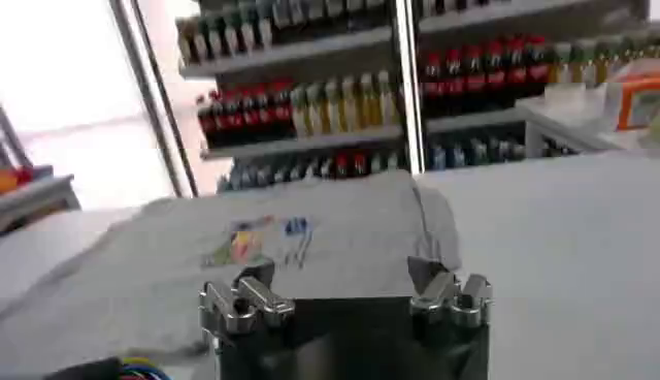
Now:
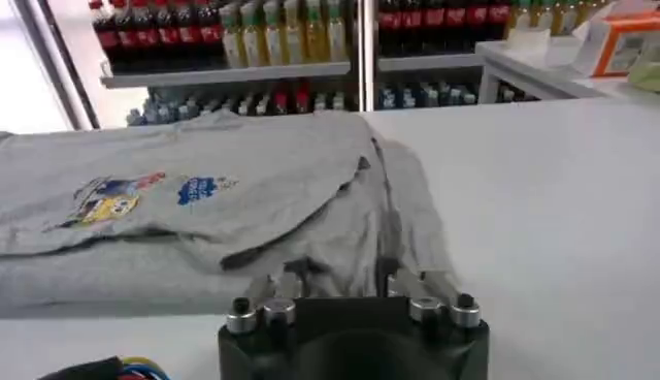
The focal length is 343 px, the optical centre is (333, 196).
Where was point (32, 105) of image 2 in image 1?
[147, 176]
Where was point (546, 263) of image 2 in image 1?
[505, 288]
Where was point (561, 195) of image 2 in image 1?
[538, 239]
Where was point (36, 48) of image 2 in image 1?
[154, 132]
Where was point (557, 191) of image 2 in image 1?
[536, 236]
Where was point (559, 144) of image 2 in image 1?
[555, 197]
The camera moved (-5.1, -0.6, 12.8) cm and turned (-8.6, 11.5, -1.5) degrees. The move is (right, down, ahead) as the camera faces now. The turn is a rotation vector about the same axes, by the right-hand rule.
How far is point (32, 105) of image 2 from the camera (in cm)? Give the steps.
Match in image 1: (147, 176)
Lens distortion: small
Without the rotation = (147, 176) rotated by (8.6, -11.5, 1.5) degrees = (41, 110)
Shift in x = 41 - 32 = 9 px, too small to triangulate
Depth by eye ≈ 193.0 cm
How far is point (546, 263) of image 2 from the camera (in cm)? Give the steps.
Match in image 1: (505, 288)
Lens distortion: small
Without the rotation = (505, 288) rotated by (8.6, -11.5, 1.5) degrees = (421, 233)
Shift in x = 421 - 546 = -125 px
Pixels from centre = 421 - 333 = 88 px
Depth = (focal length * move right - pixels from centre * move ahead) / shift = (343 * (-5.1) - 88 * 12.8) / (-125) = (-1749.3 - 1126.4) / (-125) = -2875.7 / (-125) = 23.0 cm
